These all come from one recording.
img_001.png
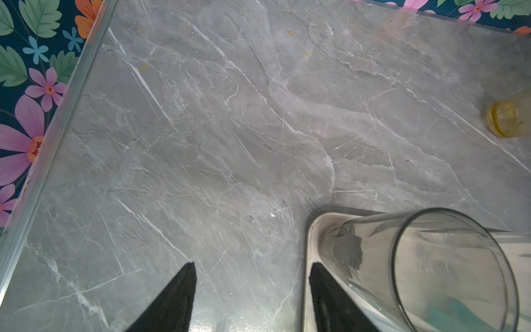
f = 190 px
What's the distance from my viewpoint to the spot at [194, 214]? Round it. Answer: 10 inches.
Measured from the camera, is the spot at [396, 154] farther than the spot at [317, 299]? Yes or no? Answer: Yes.
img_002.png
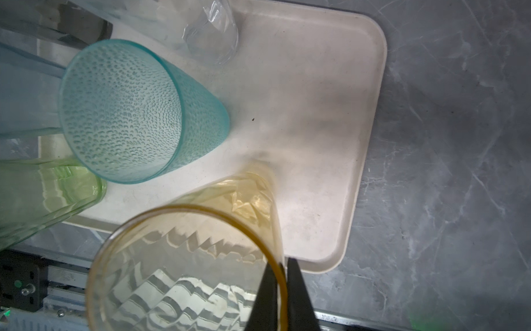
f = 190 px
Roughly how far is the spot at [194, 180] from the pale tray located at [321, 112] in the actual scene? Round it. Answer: 7 inches.
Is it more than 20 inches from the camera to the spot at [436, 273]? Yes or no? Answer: No.
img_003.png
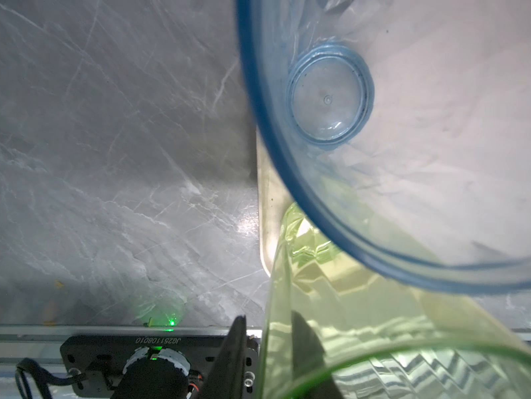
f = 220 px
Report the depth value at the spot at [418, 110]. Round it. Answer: 6 inches.
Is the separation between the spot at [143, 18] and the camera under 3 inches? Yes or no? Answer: No.
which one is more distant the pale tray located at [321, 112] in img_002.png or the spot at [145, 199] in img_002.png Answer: The spot at [145, 199] in img_002.png.
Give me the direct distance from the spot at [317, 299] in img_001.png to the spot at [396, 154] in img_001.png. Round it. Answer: 12 inches.
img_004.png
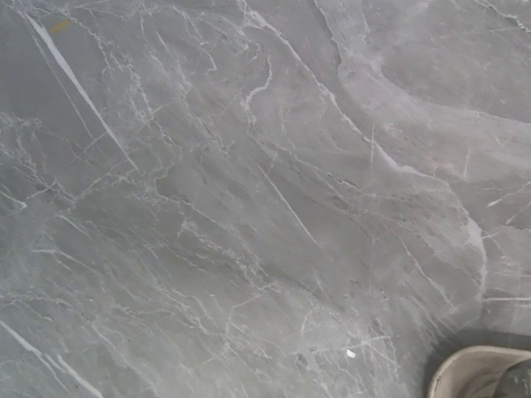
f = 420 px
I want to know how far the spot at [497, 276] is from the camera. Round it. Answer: 10 inches.
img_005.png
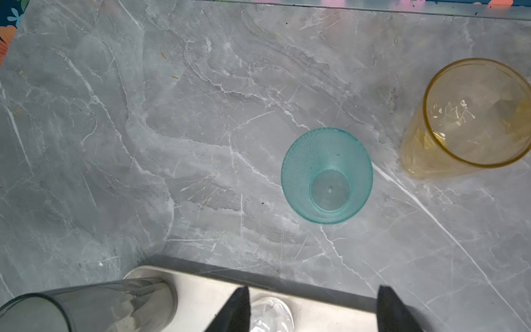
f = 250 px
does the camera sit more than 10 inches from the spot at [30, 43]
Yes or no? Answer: Yes.
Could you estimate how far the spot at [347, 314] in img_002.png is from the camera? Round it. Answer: 10 inches.
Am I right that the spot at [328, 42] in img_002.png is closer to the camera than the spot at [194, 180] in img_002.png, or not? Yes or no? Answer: Yes.
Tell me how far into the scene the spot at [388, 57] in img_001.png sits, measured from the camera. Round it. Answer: 13 inches.
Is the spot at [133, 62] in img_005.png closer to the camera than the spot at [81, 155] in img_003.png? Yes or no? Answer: No.
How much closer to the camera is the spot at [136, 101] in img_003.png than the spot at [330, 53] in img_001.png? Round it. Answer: 6 inches.
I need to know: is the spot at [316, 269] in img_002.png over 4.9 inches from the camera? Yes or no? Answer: Yes.
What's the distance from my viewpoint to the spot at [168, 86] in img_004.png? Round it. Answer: 12 inches.
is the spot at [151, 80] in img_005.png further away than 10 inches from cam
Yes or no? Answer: Yes.
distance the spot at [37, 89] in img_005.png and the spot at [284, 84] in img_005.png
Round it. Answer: 16 inches.
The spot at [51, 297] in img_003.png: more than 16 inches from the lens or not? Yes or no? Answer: No.
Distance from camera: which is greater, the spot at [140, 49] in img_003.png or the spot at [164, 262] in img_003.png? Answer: The spot at [164, 262] in img_003.png.
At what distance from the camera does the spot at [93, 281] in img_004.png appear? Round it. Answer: 11 inches.
